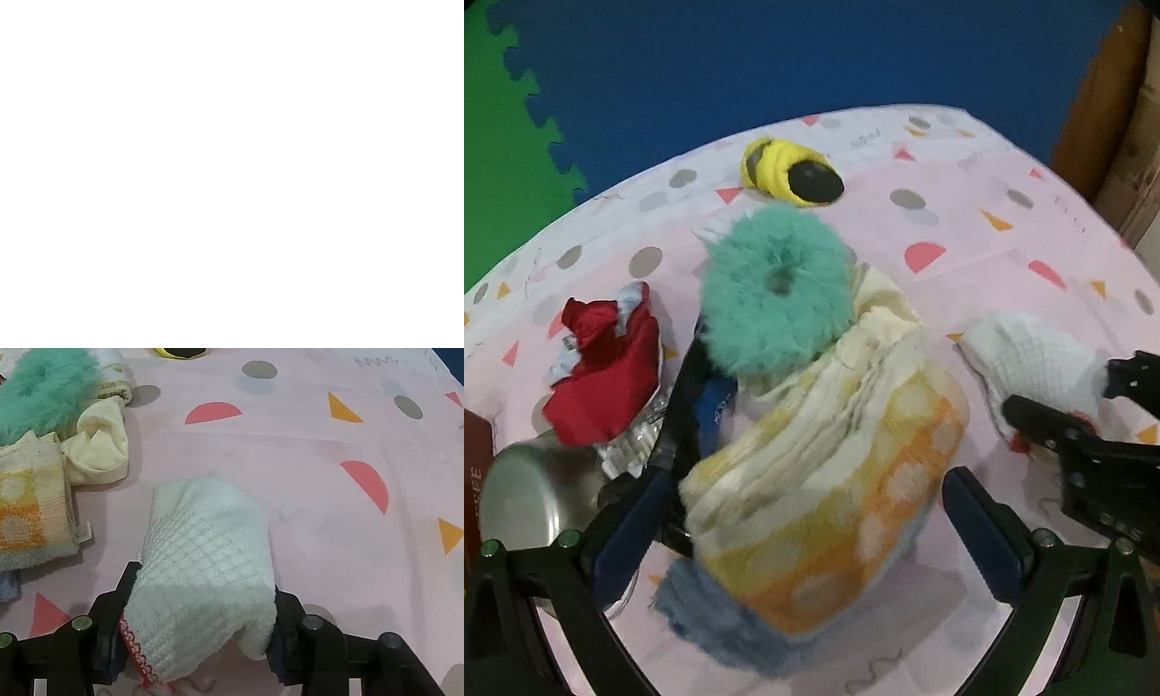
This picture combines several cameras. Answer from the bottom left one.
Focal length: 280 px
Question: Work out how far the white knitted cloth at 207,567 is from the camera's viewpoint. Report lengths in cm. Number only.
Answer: 8.8

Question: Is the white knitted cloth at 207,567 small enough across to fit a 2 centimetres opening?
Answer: no

